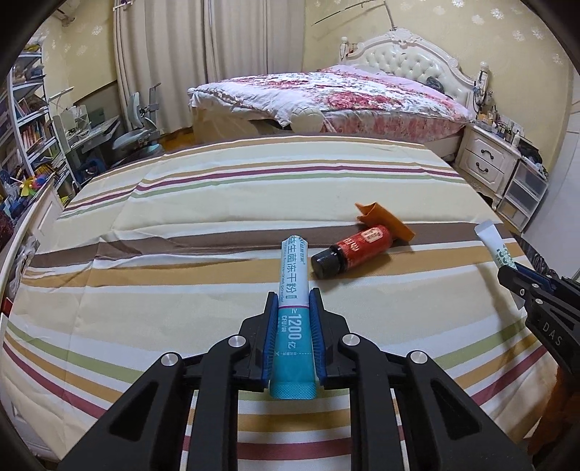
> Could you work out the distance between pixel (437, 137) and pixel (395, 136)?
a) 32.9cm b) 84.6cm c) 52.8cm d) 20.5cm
c
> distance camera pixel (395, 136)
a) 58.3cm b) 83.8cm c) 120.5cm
b
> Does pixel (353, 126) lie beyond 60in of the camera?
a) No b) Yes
a
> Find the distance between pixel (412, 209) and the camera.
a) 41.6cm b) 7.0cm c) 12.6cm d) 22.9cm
d
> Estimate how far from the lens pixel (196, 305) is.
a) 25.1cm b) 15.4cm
b
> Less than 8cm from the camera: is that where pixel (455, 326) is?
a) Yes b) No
b
